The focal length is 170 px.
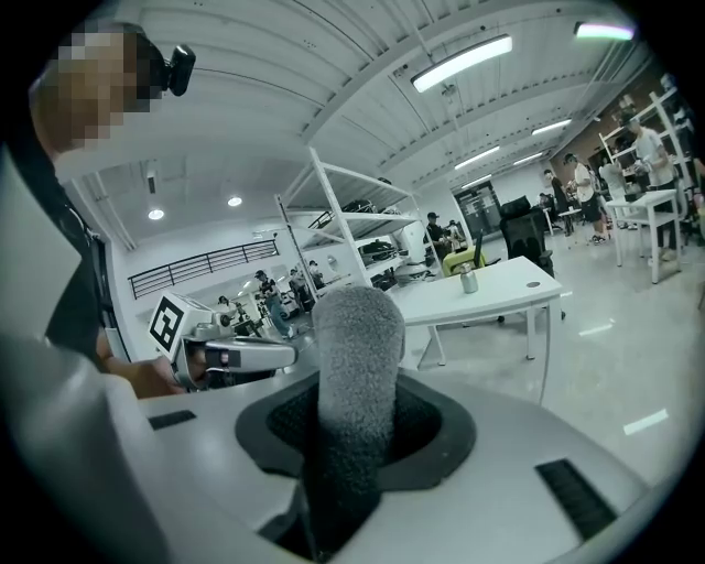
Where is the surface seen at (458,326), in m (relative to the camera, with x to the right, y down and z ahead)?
(1.255, 0.520, 1.799)

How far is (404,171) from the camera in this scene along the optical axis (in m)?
3.73

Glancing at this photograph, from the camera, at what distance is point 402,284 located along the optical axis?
2.11m

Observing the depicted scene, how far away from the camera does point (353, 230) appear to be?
1668 millimetres

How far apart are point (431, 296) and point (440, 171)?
5066 mm

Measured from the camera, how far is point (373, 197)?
207.7 cm

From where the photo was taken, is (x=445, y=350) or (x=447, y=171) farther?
(x=447, y=171)

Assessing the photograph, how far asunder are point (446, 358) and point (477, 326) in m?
0.59

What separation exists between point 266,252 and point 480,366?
7.64 meters

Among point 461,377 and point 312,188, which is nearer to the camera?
point 461,377

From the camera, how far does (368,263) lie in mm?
1674

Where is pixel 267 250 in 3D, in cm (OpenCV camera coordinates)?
(-382.2, -144.0, 666.9)

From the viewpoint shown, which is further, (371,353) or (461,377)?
(461,377)

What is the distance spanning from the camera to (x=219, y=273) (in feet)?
16.99

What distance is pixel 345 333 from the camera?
0.07 metres

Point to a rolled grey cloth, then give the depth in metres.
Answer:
(355, 332), 0.070 metres

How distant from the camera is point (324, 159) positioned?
233.2cm

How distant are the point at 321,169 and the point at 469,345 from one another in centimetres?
199.1
